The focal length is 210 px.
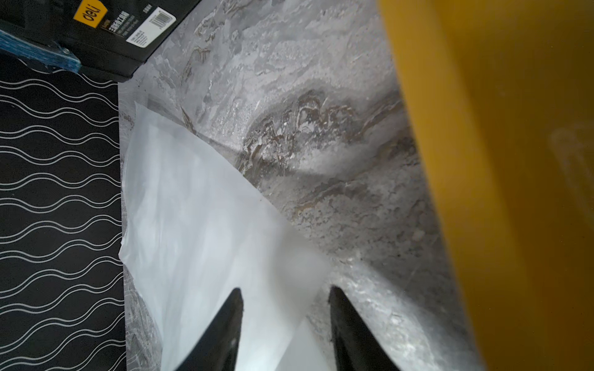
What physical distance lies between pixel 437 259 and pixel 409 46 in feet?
0.295

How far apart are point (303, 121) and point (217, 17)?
14.7 centimetres

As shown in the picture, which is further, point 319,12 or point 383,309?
point 319,12

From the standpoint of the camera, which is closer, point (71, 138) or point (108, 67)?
point (108, 67)

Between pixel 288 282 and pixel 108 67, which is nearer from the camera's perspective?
pixel 288 282

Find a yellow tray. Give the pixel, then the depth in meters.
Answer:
(498, 161), 0.076 meters

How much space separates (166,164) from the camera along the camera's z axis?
26.4cm

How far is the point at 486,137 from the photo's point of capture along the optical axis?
78 mm

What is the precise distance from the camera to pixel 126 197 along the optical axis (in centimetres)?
37.8

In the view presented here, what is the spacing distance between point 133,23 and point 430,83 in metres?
0.303

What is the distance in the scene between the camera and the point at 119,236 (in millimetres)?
454

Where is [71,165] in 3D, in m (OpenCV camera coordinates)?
(-0.423, -0.030, 0.405)

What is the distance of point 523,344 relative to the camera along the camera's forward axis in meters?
0.074

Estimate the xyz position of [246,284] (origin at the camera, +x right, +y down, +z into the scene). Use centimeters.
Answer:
(-3.4, 7.8, 16.9)

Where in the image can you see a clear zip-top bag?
[192,224]

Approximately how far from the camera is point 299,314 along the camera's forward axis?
13.6 centimetres

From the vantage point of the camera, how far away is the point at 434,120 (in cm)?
8.8

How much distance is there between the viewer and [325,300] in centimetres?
12.5

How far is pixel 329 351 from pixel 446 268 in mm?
81
